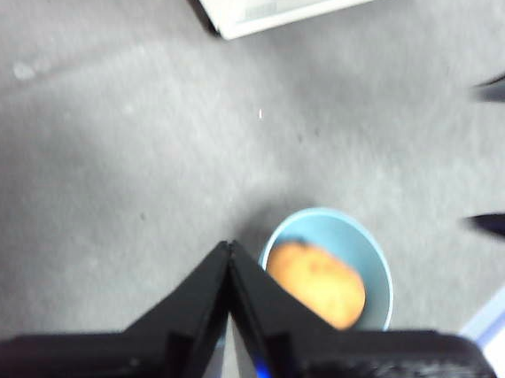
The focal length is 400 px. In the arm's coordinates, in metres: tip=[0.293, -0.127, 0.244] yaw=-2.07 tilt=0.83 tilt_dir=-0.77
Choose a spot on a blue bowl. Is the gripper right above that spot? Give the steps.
Blue bowl: at (326, 227)
Going straight down, the gripper lands at: (150, 325)
Error right in the image ≈ 0.148 m
Error up in the image ≈ 0.082 m
Image right, in the arm's axes = (cos(yaw), sin(yaw)) = (cos(-2.07), sin(-2.07)) = (-0.479, -0.878)
Image up, in the arm's axes = (-sin(yaw), cos(yaw)) = (0.878, -0.479)
Move = error right × image right + error up × image up = 0.148 × (-0.479, -0.878) + 0.082 × (0.878, -0.479) = (0.001, -0.169) m
Goal = tip + move = (0.293, -0.127) + (0.001, -0.169) = (0.294, -0.296) m
Length of the move = √(0.001² + (-0.169)²) = 0.169 m
Lined up (within 0.02 m)? 0.169 ≥ 0.02, so no
